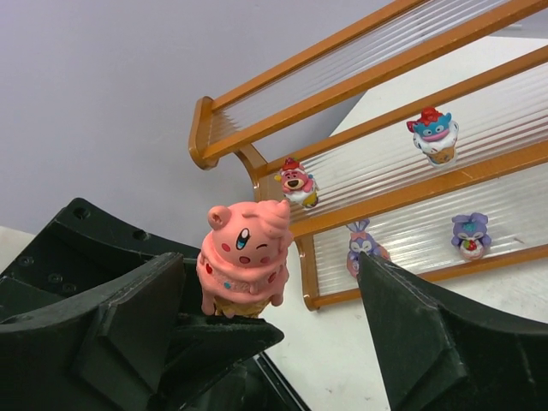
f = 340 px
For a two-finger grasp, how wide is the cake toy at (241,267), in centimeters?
3.7 centimeters.
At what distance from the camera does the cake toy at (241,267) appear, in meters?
0.129 meters.
